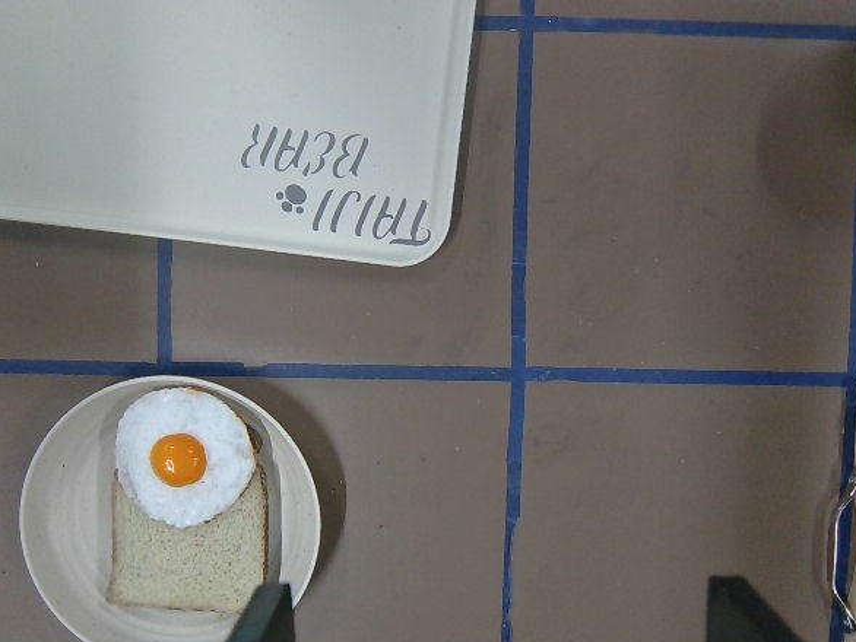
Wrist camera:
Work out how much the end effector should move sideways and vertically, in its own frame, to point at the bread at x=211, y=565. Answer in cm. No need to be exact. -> Left: 17 cm; down: 12 cm.
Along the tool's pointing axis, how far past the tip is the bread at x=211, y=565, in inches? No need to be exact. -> 11 in.
